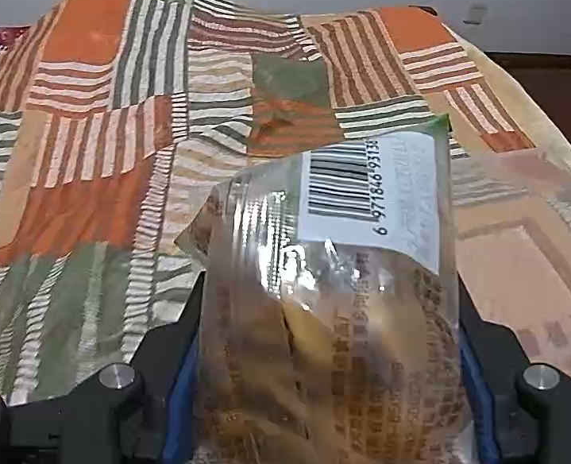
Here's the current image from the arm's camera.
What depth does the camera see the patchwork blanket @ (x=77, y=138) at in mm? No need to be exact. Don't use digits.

five hundred thirty-four millimetres

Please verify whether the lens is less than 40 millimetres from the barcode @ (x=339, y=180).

no

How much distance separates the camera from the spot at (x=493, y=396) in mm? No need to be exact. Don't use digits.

seventy-six millimetres

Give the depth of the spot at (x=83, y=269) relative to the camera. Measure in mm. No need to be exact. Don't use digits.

three hundred twenty millimetres

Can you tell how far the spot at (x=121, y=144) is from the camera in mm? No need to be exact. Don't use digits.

five hundred twenty-two millimetres

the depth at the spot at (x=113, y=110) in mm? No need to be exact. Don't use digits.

five hundred fifty-seven millimetres

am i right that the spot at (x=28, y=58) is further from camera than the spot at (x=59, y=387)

yes

